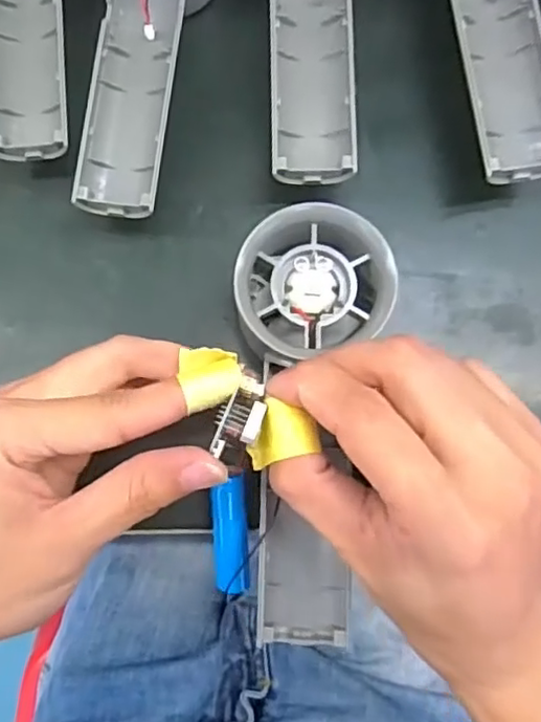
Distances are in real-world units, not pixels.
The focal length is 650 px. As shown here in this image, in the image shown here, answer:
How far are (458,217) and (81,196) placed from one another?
16.6 centimetres

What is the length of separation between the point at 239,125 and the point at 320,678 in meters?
0.314

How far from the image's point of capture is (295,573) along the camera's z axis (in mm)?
251

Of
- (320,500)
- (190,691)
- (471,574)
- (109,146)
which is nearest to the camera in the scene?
(471,574)

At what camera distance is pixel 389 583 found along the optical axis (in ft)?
0.689

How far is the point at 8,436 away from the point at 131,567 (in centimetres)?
25.7

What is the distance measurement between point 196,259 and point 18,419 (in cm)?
11.7

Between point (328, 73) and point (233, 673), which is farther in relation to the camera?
point (233, 673)

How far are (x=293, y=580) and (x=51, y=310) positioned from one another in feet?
0.504

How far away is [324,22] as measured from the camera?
0.283 metres

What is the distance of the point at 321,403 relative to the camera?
0.201 m

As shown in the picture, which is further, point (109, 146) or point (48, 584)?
point (109, 146)

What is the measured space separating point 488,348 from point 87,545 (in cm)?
18.6

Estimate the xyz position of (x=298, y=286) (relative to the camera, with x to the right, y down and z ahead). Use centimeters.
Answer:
(1.0, -2.8, 24.7)

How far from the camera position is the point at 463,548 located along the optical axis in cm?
18.8

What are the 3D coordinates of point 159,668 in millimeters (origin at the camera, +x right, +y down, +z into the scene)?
(-68, 185, 392)

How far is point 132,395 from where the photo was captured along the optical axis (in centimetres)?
21.2

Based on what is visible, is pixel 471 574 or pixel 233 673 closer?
pixel 471 574

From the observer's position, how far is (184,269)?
28.8cm

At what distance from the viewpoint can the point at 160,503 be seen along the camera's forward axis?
0.215 meters

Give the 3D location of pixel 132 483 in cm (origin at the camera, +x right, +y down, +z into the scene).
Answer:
(-4.6, 4.0, 21.0)

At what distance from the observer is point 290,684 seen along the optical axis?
40.0 centimetres

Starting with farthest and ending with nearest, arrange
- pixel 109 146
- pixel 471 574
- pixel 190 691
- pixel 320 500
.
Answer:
pixel 190 691
pixel 109 146
pixel 320 500
pixel 471 574
